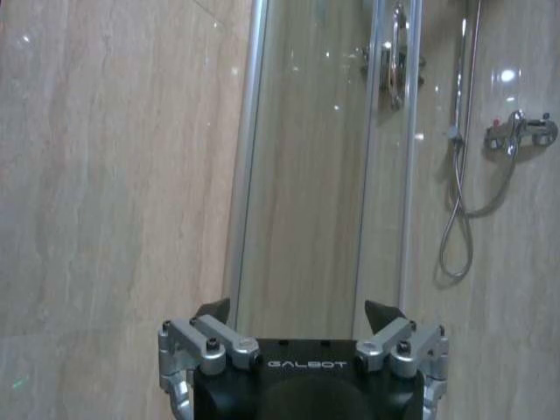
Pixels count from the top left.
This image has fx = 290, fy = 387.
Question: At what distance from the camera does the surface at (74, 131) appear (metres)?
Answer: Approximately 0.530 metres.

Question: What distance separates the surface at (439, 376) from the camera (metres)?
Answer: Approximately 0.152 metres.

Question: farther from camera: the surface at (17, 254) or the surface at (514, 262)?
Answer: The surface at (514, 262).

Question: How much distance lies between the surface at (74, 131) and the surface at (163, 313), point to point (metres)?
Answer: Approximately 0.337 metres.

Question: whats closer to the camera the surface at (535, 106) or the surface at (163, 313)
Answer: The surface at (163, 313).

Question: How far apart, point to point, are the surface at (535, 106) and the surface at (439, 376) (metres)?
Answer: Approximately 1.270 metres.

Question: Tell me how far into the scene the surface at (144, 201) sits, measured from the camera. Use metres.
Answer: Approximately 0.626 metres.

